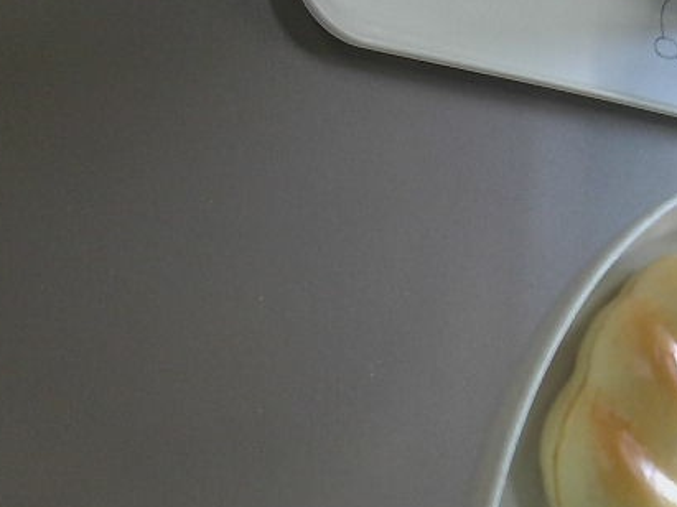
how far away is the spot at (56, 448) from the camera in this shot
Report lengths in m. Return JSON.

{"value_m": 0.284}

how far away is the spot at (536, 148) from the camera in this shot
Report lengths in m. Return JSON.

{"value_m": 0.382}

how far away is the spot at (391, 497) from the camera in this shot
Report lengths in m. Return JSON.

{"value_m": 0.336}

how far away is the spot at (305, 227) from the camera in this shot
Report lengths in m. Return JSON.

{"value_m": 0.329}

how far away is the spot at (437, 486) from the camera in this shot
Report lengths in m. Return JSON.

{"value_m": 0.345}

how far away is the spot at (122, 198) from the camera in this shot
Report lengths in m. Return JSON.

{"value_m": 0.300}

